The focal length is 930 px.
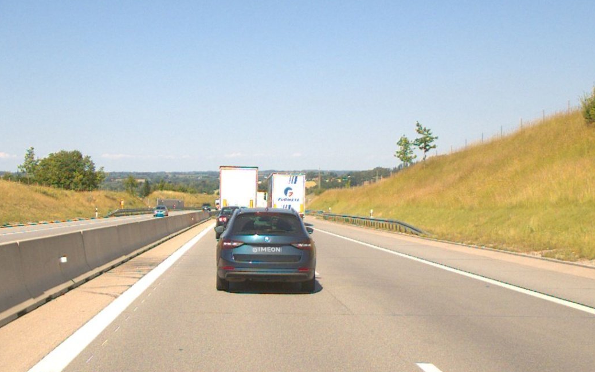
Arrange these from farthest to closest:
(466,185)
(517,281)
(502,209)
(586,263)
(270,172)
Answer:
(270,172), (466,185), (502,209), (586,263), (517,281)

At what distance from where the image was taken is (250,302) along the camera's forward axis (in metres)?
14.4

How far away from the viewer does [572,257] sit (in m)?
27.3

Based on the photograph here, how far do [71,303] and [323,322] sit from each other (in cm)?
441

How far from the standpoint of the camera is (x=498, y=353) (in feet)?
31.8

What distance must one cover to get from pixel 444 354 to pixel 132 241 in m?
20.5

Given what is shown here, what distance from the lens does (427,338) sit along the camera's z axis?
10812 mm

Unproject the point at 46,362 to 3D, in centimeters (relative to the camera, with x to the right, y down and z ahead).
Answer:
(-241, 162, 877)

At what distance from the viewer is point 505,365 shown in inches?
353

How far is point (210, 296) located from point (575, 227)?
20.4 meters

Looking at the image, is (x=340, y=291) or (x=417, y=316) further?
(x=340, y=291)

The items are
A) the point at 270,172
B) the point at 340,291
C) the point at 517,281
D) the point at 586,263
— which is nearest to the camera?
the point at 340,291

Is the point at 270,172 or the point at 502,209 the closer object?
the point at 502,209

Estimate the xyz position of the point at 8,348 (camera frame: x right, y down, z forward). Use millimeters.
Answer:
(-3125, 1673, 9876)

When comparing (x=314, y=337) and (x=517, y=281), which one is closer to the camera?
(x=314, y=337)

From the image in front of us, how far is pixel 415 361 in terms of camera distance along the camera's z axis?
9228mm

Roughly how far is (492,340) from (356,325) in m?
1.87

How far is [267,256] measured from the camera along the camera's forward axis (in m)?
14.6

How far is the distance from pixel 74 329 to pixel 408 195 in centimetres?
6301

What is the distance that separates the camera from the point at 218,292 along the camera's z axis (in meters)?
15.2

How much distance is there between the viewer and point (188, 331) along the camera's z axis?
36.4ft

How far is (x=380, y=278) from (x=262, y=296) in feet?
18.1

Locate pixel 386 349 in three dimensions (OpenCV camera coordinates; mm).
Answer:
(952, 1667, 9930)
